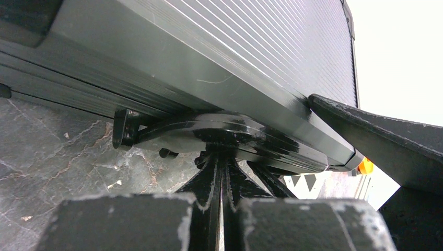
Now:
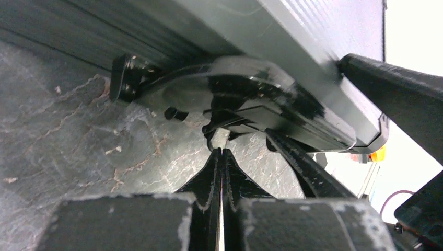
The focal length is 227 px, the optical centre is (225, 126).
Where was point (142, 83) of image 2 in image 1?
[140, 131]
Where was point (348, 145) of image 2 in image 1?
[321, 169]
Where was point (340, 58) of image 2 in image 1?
[306, 96]
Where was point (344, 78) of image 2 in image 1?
[312, 112]
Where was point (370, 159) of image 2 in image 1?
[359, 172]
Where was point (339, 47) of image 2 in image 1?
[306, 87]
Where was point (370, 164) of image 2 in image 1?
[359, 177]
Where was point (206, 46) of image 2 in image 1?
[190, 105]
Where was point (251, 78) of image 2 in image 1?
[227, 130]
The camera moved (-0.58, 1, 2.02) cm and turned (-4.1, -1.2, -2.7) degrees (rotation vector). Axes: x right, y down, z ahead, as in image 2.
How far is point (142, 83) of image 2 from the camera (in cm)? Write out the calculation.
Match in image 1: (140, 131)
Lens distortion: small
Without the rotation = (140, 131) rotated by (4.1, 1.2, 2.7) degrees = (145, 111)
Parallax in y = 111 - 83 = 28 px
Pixels from centre = 111 - 126 = -15 px
Depth = (focal length · move down - pixels from centre · move ahead) / parallax = (227 · 1 - (-15) · 2.02) / 28 = (227 - (-30.3)) / 28 = 257.3 / 28 = 9.2 cm
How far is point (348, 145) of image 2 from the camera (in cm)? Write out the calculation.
Match in image 1: (321, 169)
Lens distortion: small
Without the rotation = (321, 169) rotated by (4.1, 1.2, 2.7) degrees = (324, 157)
Parallax in x = 324 - 348 = -24 px
Pixels from centre = 324 - 225 = 99 px
Depth = (focal length · move right - pixels from centre · move ahead) / parallax = (227 · (-0.58) - 99 · 2.02) / (-24) = (-131.66 - 199.98) / (-24) = -331.64 / (-24) = 13.8 cm
